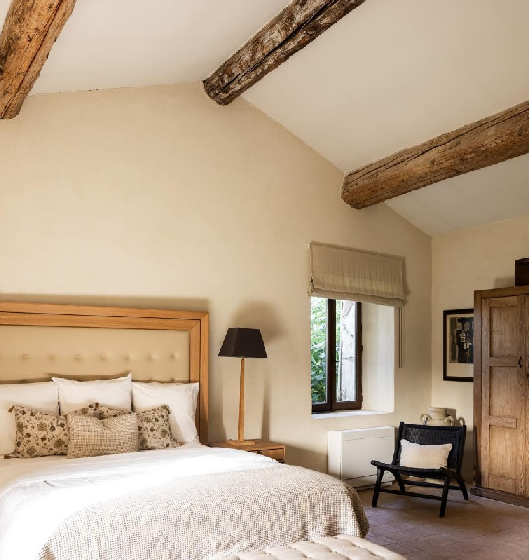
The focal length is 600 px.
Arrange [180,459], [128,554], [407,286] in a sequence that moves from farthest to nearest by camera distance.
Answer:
[407,286]
[180,459]
[128,554]

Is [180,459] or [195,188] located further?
[195,188]

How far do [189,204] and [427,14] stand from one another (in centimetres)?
213

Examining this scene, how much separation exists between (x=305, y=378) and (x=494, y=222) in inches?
88.9

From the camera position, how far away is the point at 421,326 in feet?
19.6

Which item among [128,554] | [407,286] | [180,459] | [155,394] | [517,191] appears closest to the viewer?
[128,554]

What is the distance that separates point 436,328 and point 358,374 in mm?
899

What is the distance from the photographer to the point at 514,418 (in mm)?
4898

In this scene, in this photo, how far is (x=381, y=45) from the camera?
3.96 metres

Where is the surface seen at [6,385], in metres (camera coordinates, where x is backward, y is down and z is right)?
(-3.69, 0.65, -1.57)

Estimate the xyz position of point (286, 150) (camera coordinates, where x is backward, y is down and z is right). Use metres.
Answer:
(-5.23, -1.12, 0.19)

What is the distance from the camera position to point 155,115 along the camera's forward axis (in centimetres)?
456

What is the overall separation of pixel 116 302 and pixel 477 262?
3.36 m

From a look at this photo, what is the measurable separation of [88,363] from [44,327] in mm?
376

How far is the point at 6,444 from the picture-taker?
11.6 ft

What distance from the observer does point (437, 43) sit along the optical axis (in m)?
3.81

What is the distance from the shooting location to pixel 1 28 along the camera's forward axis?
2.94 meters

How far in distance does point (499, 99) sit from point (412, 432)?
281 cm

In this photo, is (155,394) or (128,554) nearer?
(128,554)

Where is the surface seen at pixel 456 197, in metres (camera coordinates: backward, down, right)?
(-5.32, -0.72, 1.69)

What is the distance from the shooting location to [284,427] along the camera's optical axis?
500 centimetres

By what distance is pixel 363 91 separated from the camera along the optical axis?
175 inches

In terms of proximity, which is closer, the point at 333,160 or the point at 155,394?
the point at 155,394
